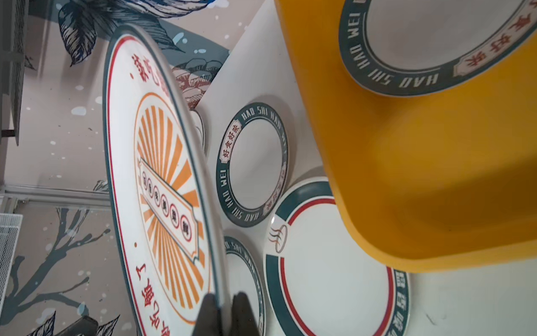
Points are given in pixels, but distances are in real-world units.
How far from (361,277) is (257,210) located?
0.167 m

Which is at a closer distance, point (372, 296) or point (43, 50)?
point (372, 296)

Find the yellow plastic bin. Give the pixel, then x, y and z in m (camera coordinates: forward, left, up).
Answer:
(437, 179), at (0.266, -0.138, -0.007)

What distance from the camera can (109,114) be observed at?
0.592ft

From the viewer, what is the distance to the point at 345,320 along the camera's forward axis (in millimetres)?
314

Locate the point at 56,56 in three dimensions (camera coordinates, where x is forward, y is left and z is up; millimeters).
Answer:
(481, 409, 201)

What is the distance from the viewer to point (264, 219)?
411 mm

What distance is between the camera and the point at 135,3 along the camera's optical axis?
451 mm

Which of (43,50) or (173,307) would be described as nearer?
(173,307)

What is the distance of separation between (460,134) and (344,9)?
0.174 meters

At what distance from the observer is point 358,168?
0.920 ft

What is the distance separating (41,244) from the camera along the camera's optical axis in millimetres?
735

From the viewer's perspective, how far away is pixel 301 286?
36.2cm

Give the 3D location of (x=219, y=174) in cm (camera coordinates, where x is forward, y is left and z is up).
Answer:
(50.8, 9.1, -1.1)

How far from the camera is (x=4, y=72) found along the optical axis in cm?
31.6

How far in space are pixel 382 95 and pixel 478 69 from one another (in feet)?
0.270

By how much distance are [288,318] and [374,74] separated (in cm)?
27.3

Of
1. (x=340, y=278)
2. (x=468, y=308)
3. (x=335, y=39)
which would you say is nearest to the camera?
(x=468, y=308)
